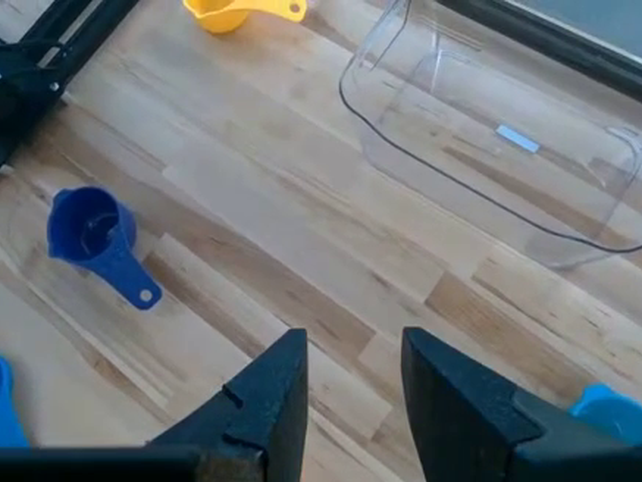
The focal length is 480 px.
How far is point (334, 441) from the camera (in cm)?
41.3
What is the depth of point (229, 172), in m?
0.489
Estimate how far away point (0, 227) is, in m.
0.516
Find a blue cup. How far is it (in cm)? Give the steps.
Pixel: (91, 222)
Opposite edges: (94, 271), (129, 212)
Size in the image = sqrt((129 - 94)^2 + (271 - 212)^2) = 69 px
True size ≈ 6.6 cm
Distance from the camera = focal length * true size / size in the image = 480 * 6.6 / 69 = 45.9 cm
